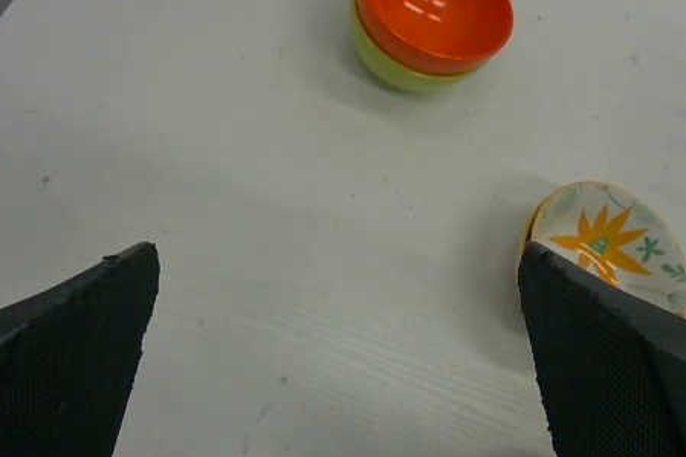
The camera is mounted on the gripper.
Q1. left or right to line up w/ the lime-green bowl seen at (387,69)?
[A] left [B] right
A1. [B]

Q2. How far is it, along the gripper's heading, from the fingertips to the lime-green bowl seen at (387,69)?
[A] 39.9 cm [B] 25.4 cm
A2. [B]

